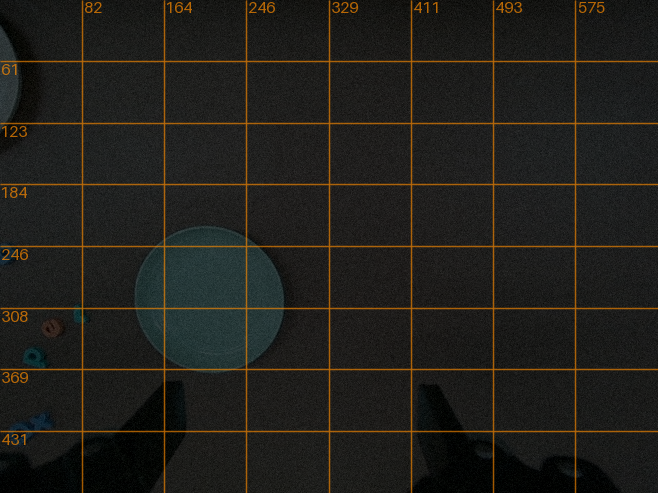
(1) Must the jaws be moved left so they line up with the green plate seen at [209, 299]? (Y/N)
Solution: Y
